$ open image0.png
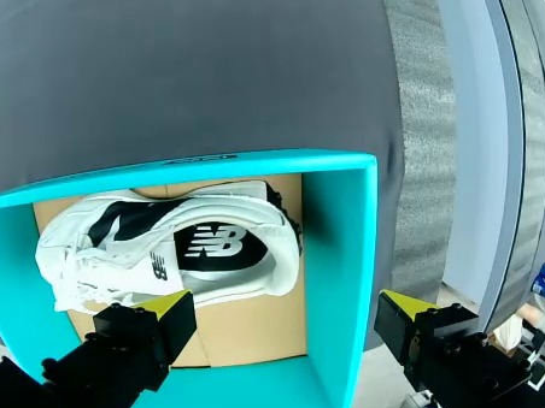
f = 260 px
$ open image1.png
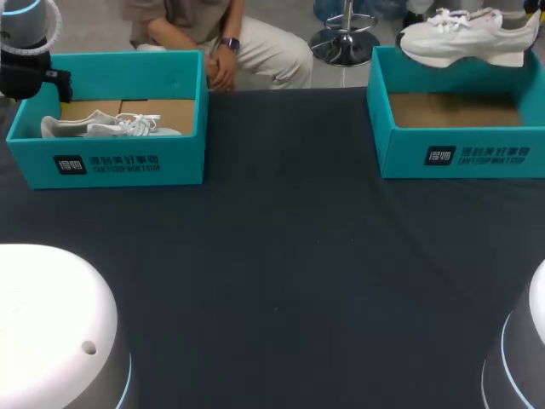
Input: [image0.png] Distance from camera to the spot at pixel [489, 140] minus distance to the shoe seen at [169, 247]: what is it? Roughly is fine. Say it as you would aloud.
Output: twenty-nine centimetres
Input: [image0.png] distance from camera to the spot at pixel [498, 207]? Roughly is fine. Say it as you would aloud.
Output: forty-seven centimetres
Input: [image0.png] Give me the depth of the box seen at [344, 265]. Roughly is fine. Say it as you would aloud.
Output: nineteen centimetres
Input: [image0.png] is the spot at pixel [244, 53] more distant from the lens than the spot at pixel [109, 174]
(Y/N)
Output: Y
